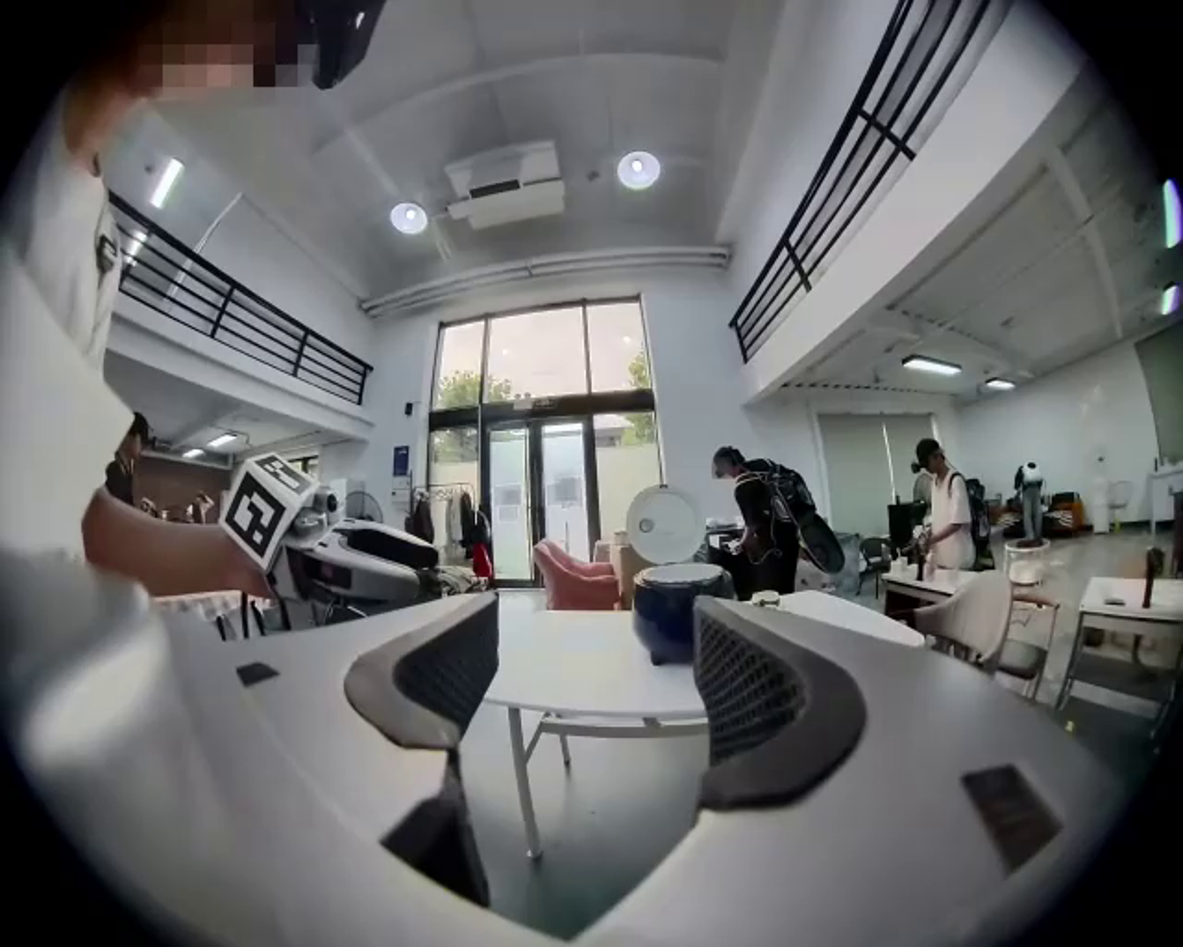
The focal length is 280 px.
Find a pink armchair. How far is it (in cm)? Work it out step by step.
Location: (577, 587)
Edge pixels: (542, 575), (614, 575)
Apparent span = 614 − 542 = 72 px
Actual span ≈ 56.6 cm
Distance = focal length × actual span / apparent span = 280 × 56.6 / 72 = 220.1 cm
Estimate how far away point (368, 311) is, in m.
3.834
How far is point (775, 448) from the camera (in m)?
3.355
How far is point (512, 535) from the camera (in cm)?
376.9
